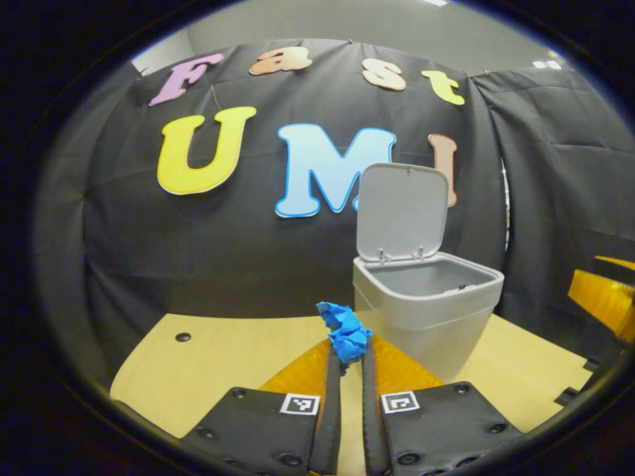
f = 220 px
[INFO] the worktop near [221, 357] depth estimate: 429 mm
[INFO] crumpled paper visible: 1
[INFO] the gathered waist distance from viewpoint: not found
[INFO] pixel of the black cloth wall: [188, 251]
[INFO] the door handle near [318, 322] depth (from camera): not visible
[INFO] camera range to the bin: 212 mm
